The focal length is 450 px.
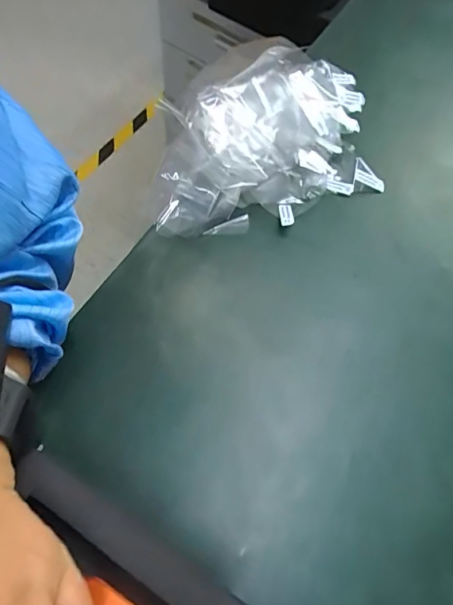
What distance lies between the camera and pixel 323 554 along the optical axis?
0.857 ft

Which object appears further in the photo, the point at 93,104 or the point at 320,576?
the point at 93,104

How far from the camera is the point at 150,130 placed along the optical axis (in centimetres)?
138.5

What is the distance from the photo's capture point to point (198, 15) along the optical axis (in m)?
0.819

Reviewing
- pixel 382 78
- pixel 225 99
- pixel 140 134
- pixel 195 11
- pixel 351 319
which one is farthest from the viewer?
pixel 140 134

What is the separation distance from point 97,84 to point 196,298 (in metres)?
1.507

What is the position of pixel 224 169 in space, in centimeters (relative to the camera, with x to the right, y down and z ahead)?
(-0.2, -10.8, 36.5)

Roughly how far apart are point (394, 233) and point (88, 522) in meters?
0.315

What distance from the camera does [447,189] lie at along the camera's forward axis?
1.382 feet

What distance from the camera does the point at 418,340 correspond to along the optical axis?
0.333 m

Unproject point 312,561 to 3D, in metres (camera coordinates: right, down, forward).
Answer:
(0.049, 0.148, 0.258)

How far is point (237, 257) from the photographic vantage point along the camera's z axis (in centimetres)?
36.5

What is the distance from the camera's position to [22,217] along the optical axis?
10.36 inches

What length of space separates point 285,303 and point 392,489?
0.145 m

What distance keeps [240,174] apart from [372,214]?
0.393ft

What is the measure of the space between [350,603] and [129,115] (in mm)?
1420

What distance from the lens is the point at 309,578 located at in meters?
0.252

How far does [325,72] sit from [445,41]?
8.70 inches

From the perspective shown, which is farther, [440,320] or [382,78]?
[382,78]

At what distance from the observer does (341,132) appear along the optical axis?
0.389 m

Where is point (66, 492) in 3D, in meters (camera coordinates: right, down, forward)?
(-0.088, 0.104, 0.247)

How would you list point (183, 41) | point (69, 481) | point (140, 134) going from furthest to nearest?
point (140, 134)
point (183, 41)
point (69, 481)
